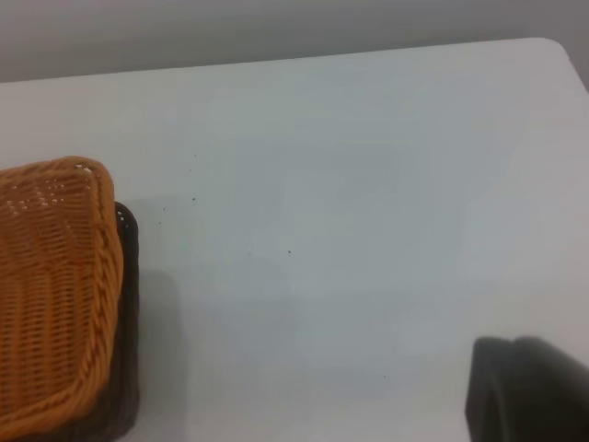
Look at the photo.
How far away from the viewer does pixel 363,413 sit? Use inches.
15.4 inches
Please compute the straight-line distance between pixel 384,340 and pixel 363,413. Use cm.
5.9 centimeters
